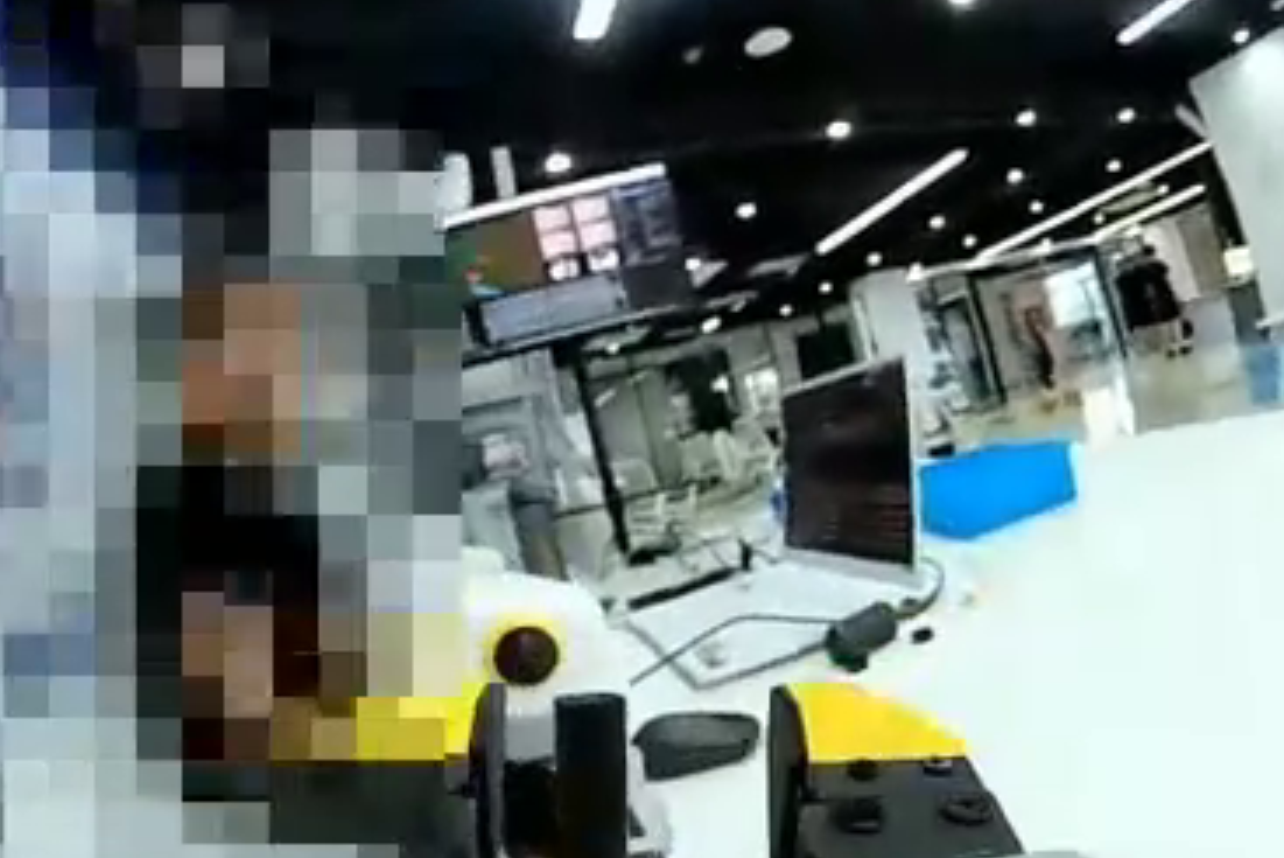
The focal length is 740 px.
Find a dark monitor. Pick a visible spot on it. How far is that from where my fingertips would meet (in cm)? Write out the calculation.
Where the fingertips would meet: at (718, 630), depth ≈ 12.8 cm
Dark monitor: at (844, 421), depth ≈ 85.9 cm
Forward = object depth - fingertip depth = 85.9 - 12.8 = 73.1 cm
Right of the fingertips ≈ 21.4 cm
Down from the fingertips ≈ 5.5 cm
Straight-line distance = √(forward² + right² + down²) = √(73.1² + 21.4² + 5.5²) = 76.4 cm
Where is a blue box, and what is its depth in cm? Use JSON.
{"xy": [977, 492], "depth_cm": 94.1}
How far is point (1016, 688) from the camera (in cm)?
46.0
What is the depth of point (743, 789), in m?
0.420
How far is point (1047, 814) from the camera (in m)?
0.284
